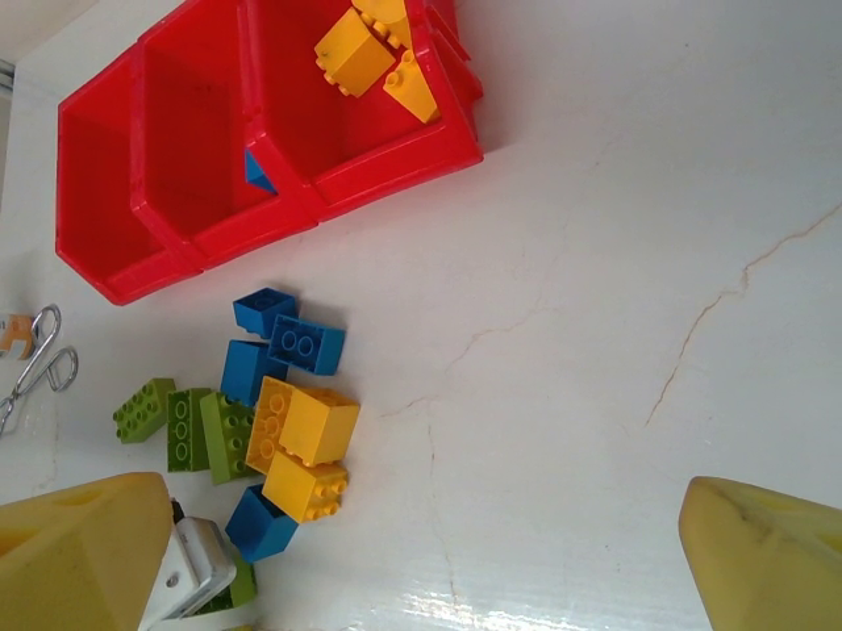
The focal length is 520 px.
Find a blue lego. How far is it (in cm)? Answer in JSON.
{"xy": [261, 531], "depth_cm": 33.2}
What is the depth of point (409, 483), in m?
0.32
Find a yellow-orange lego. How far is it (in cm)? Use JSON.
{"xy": [305, 492], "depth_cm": 31.7}
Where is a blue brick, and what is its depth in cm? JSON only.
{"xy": [303, 345], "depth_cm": 34.8}
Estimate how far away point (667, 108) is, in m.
0.27
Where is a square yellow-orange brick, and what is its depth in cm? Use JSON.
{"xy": [320, 423], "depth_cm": 31.7}
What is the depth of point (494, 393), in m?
0.29
